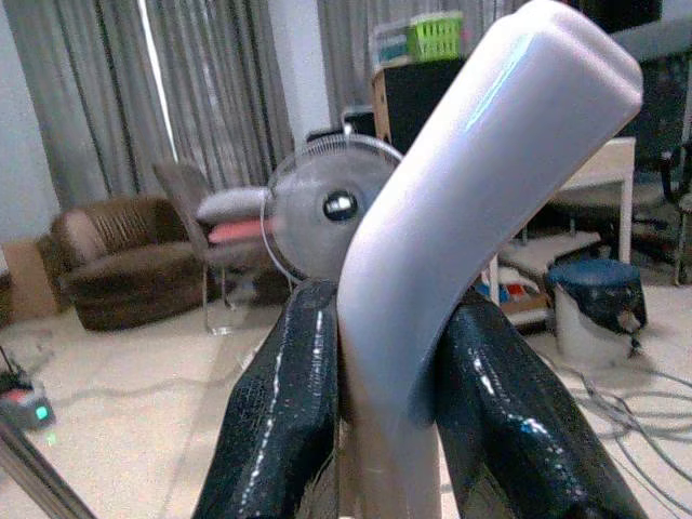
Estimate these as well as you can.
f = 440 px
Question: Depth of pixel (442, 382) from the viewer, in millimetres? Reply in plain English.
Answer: The z-distance from the camera to pixel (442, 382) is 74 mm.

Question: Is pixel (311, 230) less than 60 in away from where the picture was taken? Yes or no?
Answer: yes

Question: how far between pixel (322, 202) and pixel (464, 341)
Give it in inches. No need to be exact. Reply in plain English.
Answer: From pixel (322, 202) to pixel (464, 341) it is 40 in.

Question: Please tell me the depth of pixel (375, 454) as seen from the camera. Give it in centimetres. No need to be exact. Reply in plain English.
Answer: The depth of pixel (375, 454) is 8 cm.

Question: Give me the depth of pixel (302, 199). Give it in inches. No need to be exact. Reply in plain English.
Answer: The distance between the lens and pixel (302, 199) is 42 in.

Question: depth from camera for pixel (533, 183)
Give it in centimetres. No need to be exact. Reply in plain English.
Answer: The camera sees pixel (533, 183) at a depth of 7 cm.

